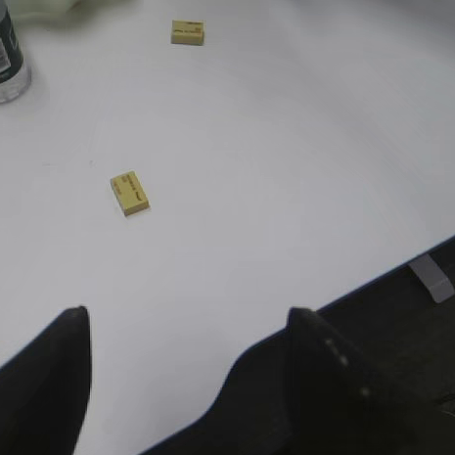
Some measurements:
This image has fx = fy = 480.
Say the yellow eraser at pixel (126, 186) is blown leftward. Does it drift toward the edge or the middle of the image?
the edge
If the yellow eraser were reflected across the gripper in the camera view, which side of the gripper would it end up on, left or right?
right
